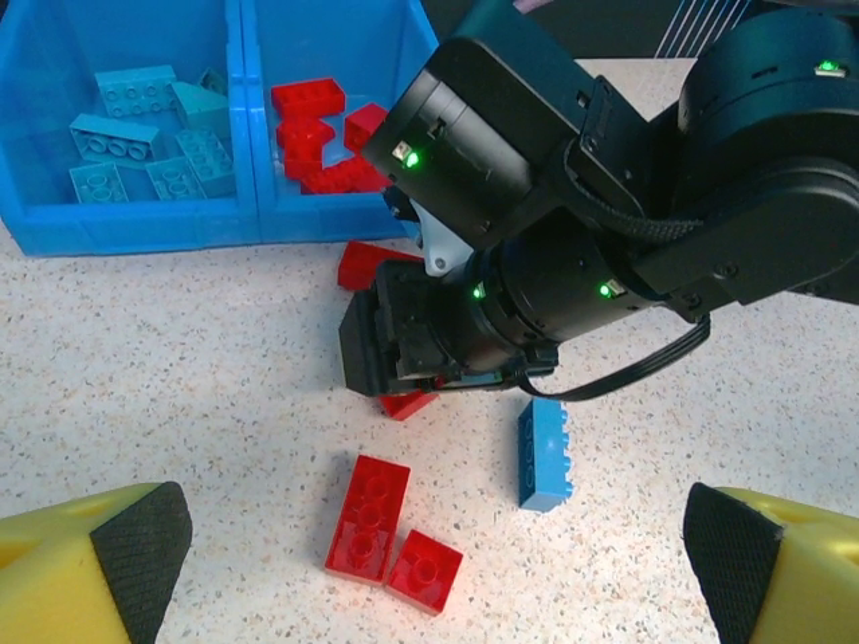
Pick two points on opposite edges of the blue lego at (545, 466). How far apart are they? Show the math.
Physical size ≈ 6.8 cm
Edges: (545, 400), (545, 511)
Size in pixels = 511 - 400 = 111 px
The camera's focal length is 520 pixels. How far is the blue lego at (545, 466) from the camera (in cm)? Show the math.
Depth = focal length * physical size / size in pixels = 520 * 6.8 / 111 = 31.9 cm
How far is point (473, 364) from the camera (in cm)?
25.8
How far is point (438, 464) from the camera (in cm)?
33.3
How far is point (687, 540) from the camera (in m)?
0.093
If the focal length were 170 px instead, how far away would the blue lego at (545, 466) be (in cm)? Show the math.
Depth = focal length * physical size / size in pixels = 170 * 6.8 / 111 = 10.4 cm
